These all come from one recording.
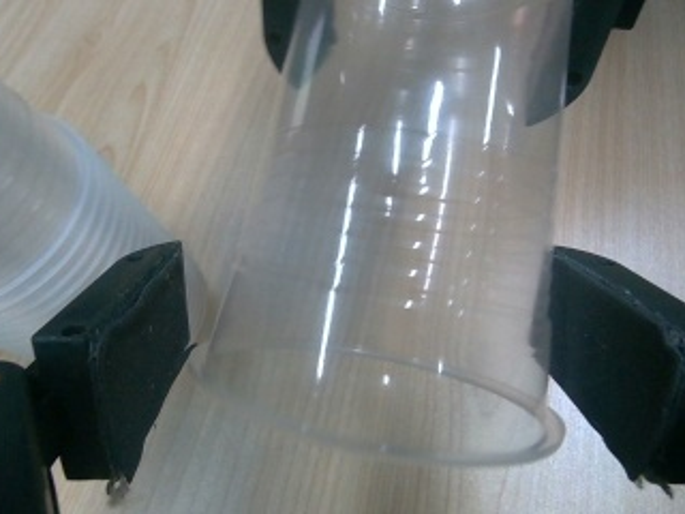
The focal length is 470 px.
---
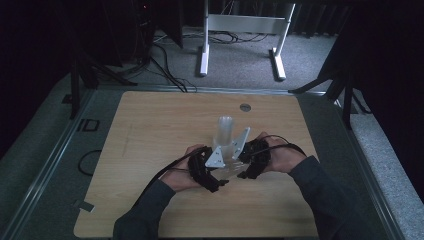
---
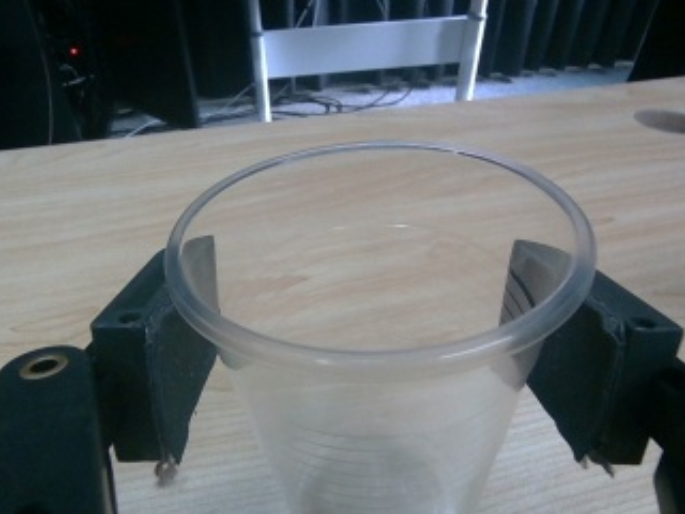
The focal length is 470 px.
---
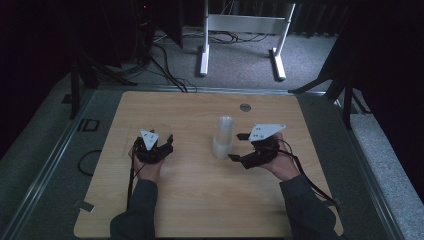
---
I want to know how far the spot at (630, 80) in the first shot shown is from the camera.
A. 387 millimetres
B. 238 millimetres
B.
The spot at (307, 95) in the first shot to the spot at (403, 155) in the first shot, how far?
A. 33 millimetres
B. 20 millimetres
A.
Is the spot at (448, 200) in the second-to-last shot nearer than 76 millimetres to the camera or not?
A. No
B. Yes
A.
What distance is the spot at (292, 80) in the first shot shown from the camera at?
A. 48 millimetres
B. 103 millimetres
B.
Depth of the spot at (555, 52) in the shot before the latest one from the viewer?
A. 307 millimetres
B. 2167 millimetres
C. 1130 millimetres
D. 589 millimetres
B.
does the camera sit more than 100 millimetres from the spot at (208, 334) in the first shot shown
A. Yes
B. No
A.
